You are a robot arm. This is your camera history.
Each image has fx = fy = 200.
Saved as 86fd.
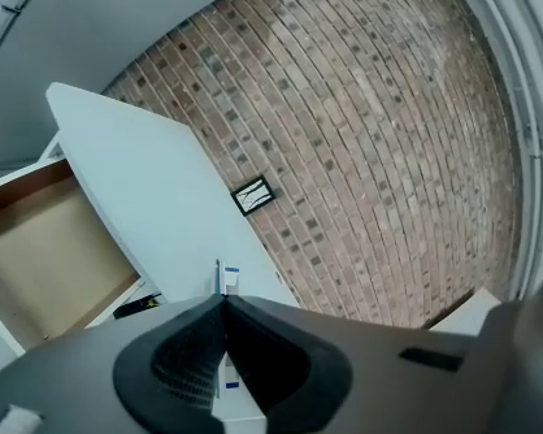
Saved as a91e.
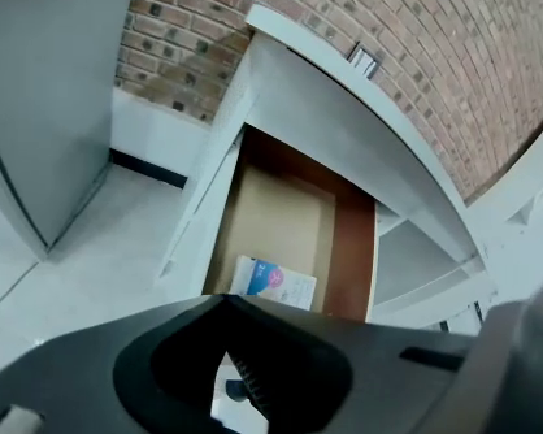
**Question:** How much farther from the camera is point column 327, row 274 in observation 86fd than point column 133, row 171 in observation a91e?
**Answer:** 22.1 centimeters

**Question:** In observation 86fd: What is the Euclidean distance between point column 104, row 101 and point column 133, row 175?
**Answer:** about 16.5 centimeters

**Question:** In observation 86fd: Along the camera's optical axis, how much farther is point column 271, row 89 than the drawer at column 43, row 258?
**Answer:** about 46.7 centimeters

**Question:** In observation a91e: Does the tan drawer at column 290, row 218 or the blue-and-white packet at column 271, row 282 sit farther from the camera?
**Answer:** the tan drawer

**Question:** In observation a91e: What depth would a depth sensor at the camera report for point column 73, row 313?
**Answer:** about 37.7 centimeters

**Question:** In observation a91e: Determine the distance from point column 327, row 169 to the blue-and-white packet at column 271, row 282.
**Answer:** about 24.2 centimeters

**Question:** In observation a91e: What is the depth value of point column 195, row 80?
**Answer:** about 56.7 centimeters

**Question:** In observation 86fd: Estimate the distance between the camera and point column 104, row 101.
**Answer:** about 23.2 centimeters

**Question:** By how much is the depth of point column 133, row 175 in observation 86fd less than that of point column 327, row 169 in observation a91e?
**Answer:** 14.6 centimeters

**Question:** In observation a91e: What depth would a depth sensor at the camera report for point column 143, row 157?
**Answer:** about 74.2 centimeters

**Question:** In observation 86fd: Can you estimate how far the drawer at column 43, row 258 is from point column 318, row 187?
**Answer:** about 90.9 centimeters

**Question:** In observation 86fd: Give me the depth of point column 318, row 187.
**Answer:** about 83.6 centimeters

